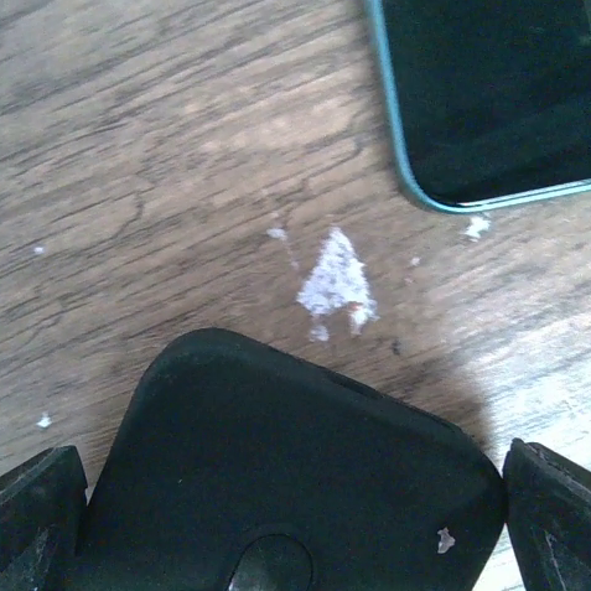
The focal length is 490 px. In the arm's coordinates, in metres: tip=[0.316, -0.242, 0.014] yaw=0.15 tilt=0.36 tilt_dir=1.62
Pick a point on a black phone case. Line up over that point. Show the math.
Black phone case: at (286, 480)
Where the gripper would land: (294, 474)
Error right in the image ~ -0.002 m
Error up in the image ~ 0.002 m
Image right, in the arm's axes = (cos(yaw), sin(yaw)) = (cos(0.15), sin(0.15)) = (0.989, 0.149)
Image up, in the arm's axes = (-sin(yaw), cos(yaw)) = (-0.149, 0.989)
Move = error right * image right + error up * image up = -0.002 * (0.989, 0.149) + 0.002 * (-0.149, 0.989) = (-0.002, 0.002) m
New position = tip + move = (0.316, -0.242) + (-0.002, 0.002) = (0.314, -0.240) m
Length of the move = sqrt((-0.002)**2 + 0.002**2) = 0.003 m
Lined up before the move (within 0.02 m)? 0.003 < 0.02, so yes
